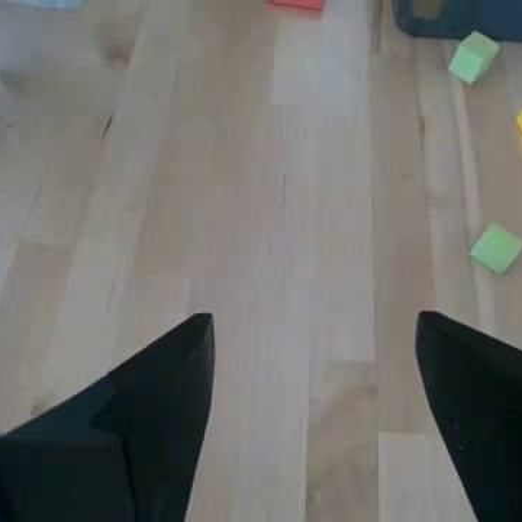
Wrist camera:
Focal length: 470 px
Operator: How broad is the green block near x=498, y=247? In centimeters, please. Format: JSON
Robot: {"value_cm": 3.1}
